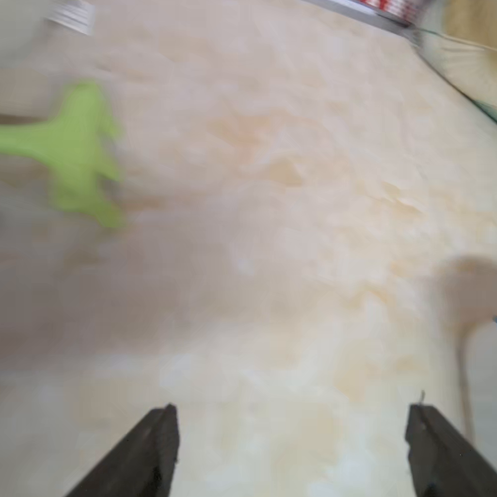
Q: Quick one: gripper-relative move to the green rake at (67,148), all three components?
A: left 115 mm, up 48 mm, forward 110 mm
